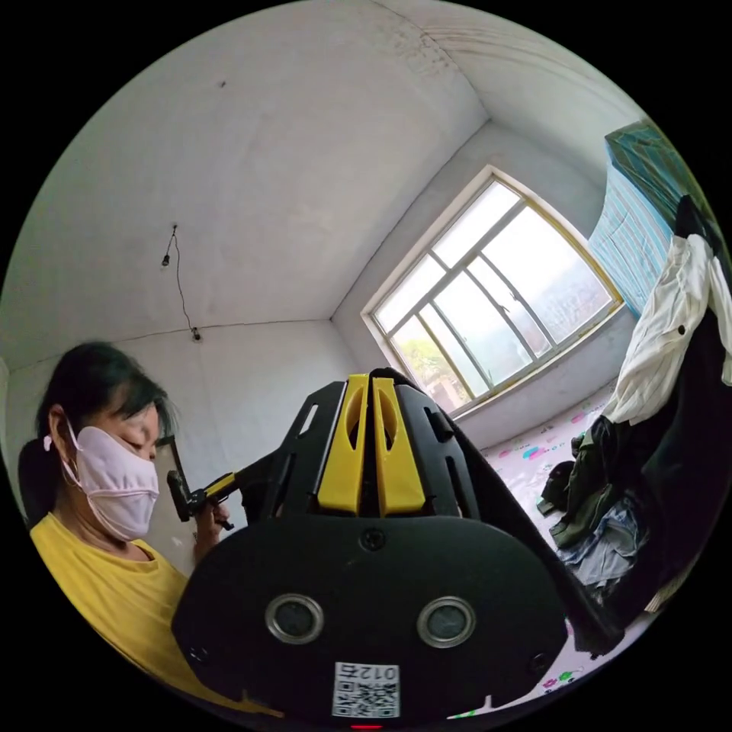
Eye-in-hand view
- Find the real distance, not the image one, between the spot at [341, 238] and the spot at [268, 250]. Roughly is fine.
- 88 cm
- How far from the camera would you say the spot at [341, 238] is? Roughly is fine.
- 226 cm
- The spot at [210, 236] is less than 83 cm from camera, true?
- no
